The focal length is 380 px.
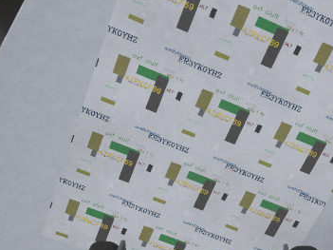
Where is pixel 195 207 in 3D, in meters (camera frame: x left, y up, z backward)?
(-0.024, -0.069, -0.318)

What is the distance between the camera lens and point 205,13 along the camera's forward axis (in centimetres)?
26.1

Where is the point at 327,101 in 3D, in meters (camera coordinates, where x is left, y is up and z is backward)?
(-0.120, 0.018, -0.269)

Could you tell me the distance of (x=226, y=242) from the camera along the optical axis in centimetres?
32.6

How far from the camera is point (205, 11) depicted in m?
0.26

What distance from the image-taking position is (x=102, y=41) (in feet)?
0.92

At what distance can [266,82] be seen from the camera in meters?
0.27

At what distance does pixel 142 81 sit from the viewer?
28.5 centimetres

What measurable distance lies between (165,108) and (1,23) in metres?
0.92

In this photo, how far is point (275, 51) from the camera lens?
26.3 cm

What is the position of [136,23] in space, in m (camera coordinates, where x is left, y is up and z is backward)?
(0.021, 0.072, -0.271)

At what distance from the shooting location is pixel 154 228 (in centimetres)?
33.0

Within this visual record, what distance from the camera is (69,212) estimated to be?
336mm
